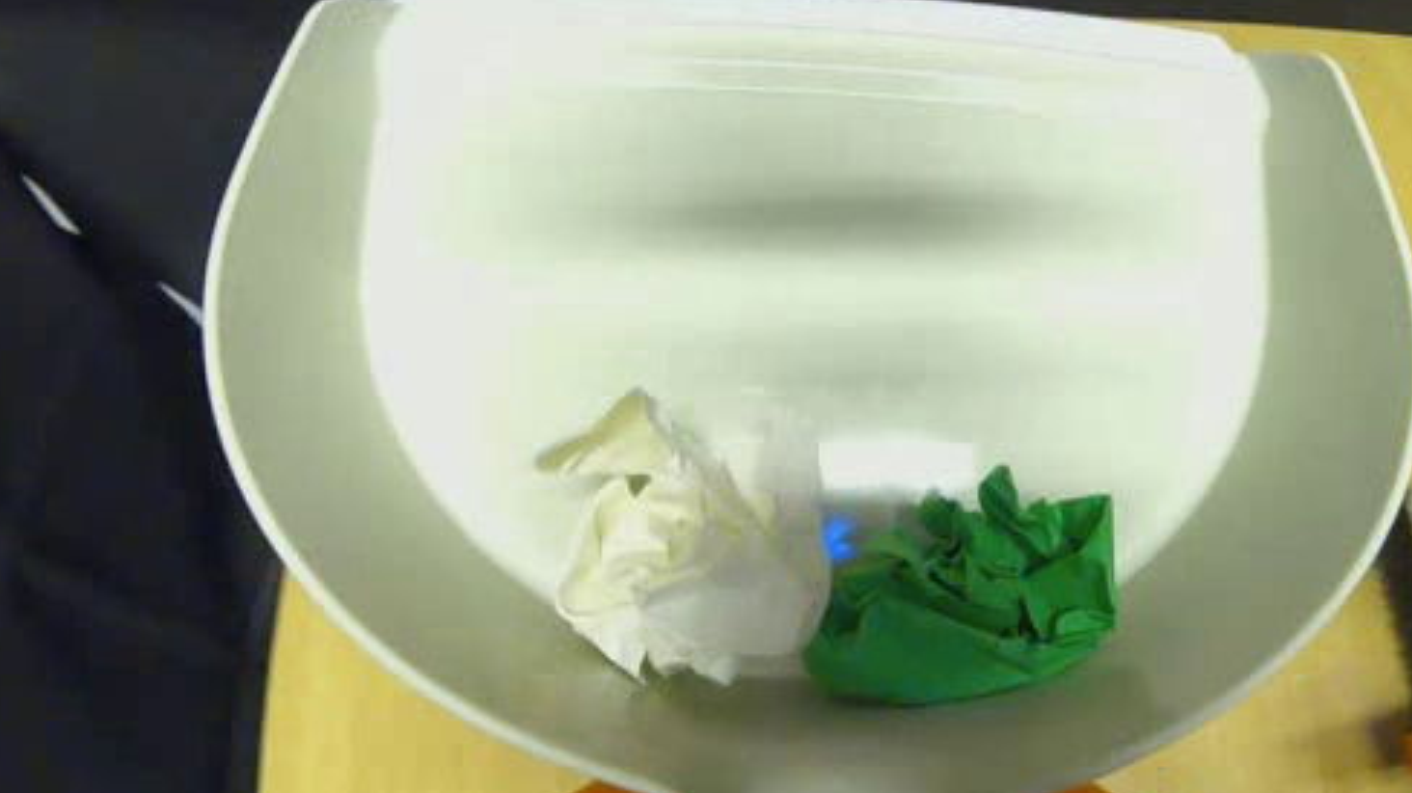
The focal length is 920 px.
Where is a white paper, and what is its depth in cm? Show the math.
Pixel: (698, 577)
Edges: (573, 549), (820, 520)
Apparent size = √((820 − 573)² + (549 − 520)²) = 249 px
True size ≈ 4.1 cm
Depth = focal length × true size ÷ apparent size = 920 × 4.1 ÷ 249 = 15.1 cm
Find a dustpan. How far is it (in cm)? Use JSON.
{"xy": [967, 230], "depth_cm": 16.3}
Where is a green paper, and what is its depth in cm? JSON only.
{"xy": [967, 612], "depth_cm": 14.2}
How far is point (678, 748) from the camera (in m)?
0.112
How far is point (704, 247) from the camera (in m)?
0.160
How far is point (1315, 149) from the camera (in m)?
0.156
